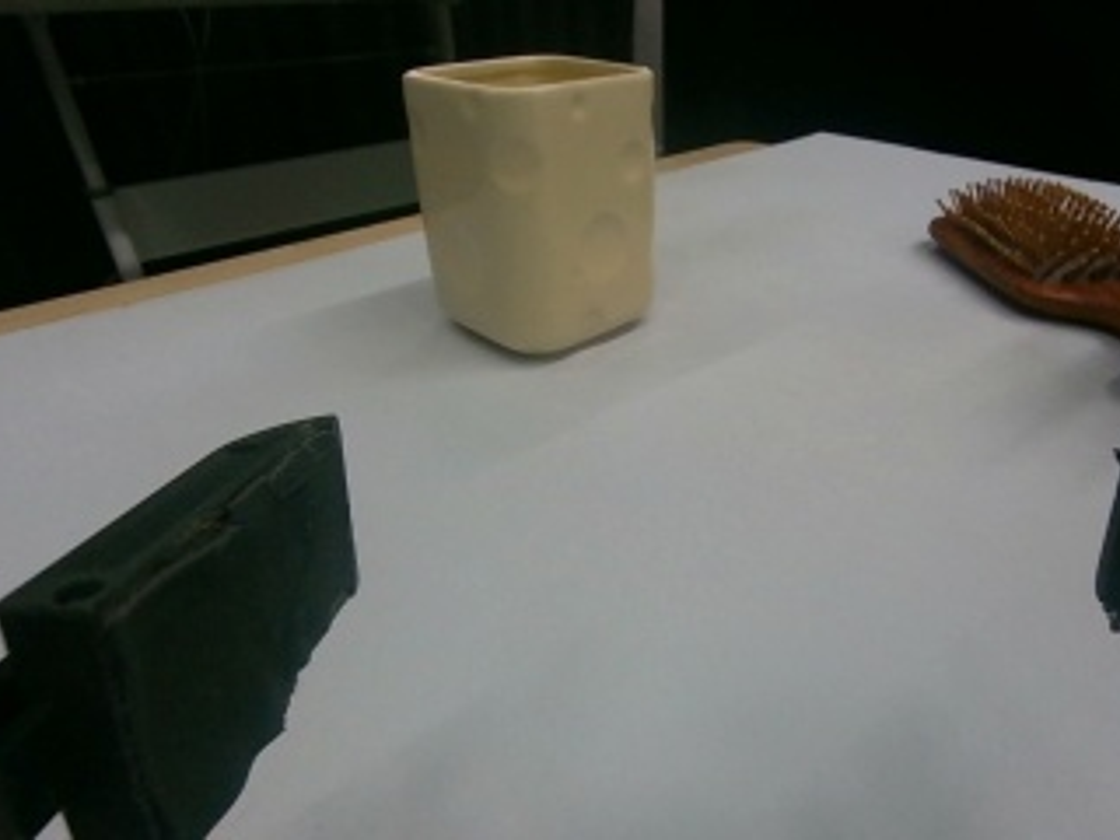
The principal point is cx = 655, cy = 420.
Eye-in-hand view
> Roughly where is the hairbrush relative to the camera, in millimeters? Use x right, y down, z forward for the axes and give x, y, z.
(200, -85, 378)
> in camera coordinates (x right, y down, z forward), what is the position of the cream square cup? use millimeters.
(-46, -108, 276)
